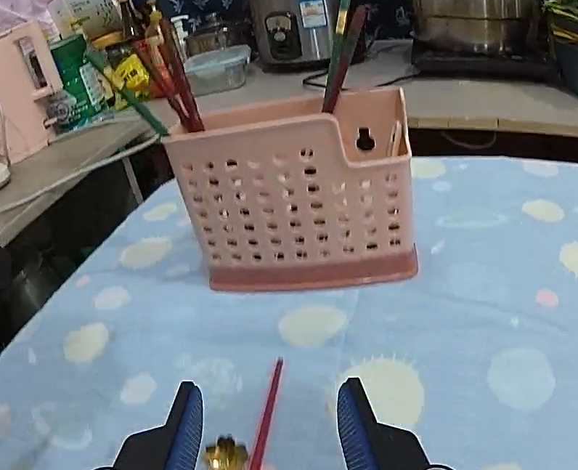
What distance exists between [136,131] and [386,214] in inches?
20.82

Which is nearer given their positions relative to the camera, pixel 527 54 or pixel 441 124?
pixel 441 124

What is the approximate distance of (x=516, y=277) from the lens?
1.120 ft

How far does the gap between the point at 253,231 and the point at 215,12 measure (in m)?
1.099

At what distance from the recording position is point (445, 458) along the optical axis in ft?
0.737

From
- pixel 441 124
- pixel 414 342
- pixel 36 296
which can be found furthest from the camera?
pixel 36 296

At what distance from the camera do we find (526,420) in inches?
9.06

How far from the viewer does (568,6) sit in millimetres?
572

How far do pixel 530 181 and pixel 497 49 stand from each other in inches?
15.04

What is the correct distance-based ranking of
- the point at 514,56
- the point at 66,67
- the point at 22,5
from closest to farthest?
the point at 514,56, the point at 66,67, the point at 22,5

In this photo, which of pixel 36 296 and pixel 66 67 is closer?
pixel 36 296

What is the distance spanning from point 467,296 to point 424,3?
64.0 cm

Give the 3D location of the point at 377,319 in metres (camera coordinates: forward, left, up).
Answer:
(0.331, -0.067, -0.063)

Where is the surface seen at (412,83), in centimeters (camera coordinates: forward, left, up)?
(75.7, -22.2, 27.4)

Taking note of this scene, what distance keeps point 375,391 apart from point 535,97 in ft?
2.008

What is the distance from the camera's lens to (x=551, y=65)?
680 millimetres

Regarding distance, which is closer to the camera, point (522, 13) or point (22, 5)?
point (522, 13)

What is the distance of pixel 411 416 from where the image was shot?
25.5cm

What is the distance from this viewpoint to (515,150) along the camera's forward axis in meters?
0.603

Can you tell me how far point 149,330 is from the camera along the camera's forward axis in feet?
1.216

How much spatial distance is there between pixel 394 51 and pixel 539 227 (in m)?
0.774

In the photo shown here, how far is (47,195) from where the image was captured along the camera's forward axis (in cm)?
54.0

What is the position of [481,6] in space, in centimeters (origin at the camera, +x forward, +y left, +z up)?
(66.6, -33.7, 40.8)
